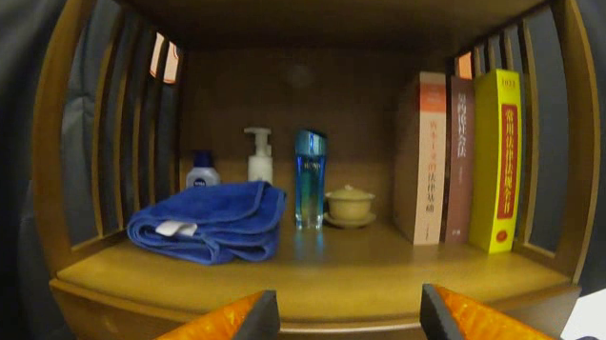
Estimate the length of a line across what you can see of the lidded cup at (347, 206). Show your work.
Real size ≈ 7.8 cm
Opposite edges: (326, 206), (373, 206)
Size in pixels = 373 - 326 = 47 px
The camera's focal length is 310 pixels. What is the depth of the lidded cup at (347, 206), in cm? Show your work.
Depth = focal length · real size / size in pixels = 310 · 7.8 / 47 = 51.4 cm
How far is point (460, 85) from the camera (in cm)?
42.8
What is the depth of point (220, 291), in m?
0.253
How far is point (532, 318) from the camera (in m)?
0.231
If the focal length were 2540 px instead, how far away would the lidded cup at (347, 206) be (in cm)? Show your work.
Depth = focal length · real size / size in pixels = 2540 · 7.8 / 47 = 421.5 cm
